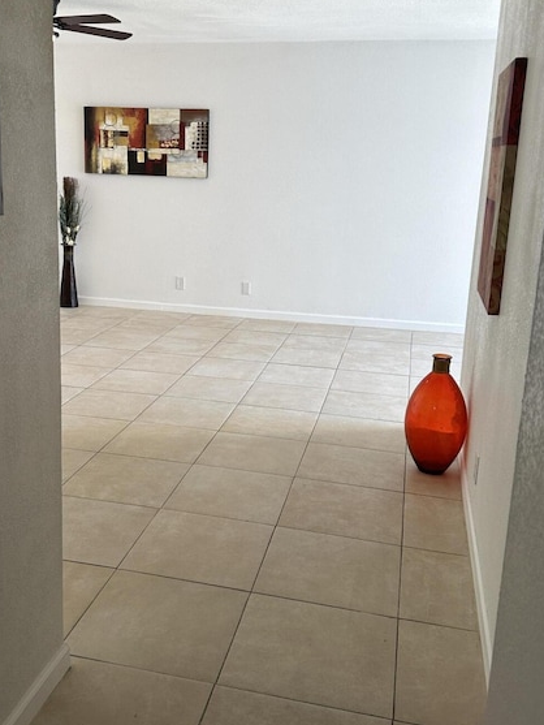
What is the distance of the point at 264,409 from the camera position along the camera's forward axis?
499cm

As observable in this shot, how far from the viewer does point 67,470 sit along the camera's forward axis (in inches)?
153

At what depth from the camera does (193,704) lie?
235cm

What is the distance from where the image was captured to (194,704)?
235cm

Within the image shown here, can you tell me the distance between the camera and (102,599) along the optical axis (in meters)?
2.84

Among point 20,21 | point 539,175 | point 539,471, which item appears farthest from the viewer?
point 539,175

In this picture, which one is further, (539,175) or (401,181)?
(401,181)

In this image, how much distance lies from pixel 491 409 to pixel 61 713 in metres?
1.88

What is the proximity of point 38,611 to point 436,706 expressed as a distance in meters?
1.23

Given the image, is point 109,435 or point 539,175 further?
point 109,435

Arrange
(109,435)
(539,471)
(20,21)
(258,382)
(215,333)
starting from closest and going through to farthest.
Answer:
1. (539,471)
2. (20,21)
3. (109,435)
4. (258,382)
5. (215,333)

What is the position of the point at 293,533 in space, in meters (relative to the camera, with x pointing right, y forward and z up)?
(0.09, 3.41, -0.74)

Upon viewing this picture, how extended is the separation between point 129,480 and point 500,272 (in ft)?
6.66

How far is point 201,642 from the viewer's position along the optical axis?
264 cm

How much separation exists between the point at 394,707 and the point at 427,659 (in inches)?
11.1

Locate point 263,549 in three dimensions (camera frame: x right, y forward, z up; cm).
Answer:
(-4, 326, -78)

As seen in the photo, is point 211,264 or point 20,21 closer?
point 20,21

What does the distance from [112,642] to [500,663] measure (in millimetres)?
1639

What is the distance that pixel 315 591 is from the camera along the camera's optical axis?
2.98m

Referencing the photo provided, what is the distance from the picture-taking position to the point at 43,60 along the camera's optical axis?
194 centimetres

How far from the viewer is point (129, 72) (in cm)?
723

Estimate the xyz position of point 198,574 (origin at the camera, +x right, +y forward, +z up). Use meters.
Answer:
(-0.29, 3.04, -0.83)

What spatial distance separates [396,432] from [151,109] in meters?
4.28
